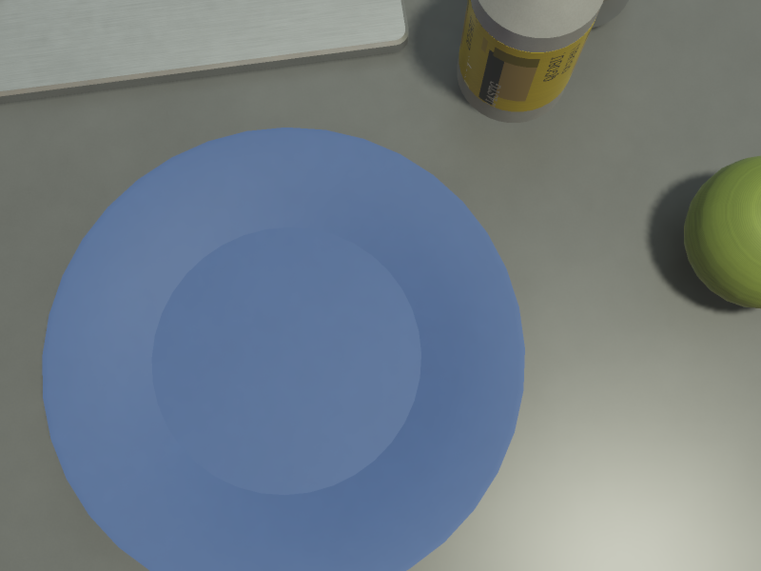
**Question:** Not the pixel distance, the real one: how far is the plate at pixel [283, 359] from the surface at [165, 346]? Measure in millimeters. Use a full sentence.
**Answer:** The distance of the plate at pixel [283, 359] from the surface at [165, 346] is about 64 millimeters.

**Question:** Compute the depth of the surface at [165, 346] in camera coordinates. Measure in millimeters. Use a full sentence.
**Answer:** The photo places the surface at [165, 346] at a depth of 467 millimeters.

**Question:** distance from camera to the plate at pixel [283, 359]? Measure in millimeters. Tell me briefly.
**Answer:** The plate at pixel [283, 359] sits 465 millimeters from the camera.

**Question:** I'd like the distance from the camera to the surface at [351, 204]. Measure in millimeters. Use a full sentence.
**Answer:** Seen from the camera, the surface at [351, 204] lies at a depth of 478 millimeters.

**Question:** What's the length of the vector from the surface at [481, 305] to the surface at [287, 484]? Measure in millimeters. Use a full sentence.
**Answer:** The actual distance between the surface at [481, 305] and the surface at [287, 484] is close to 136 millimeters.

